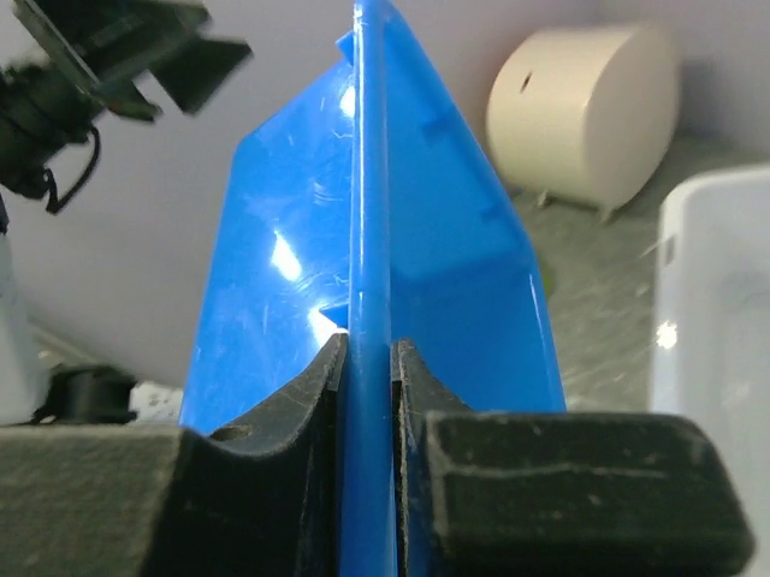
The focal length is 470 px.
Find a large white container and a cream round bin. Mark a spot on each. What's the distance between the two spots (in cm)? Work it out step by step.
Large white container: at (712, 293), depth ≈ 54.8 cm
Cream round bin: at (584, 108), depth ≈ 58.7 cm
Offset across the image ≈ 26.8 cm
Depth offset = 58.7 - 54.8 = 3.9 cm
Total distance = √(offset across the image² + depth offset²) = √(26.8² + 3.9²) = 27.1 cm
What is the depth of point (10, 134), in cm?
32.6
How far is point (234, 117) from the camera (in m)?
0.65
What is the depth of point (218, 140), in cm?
65.2
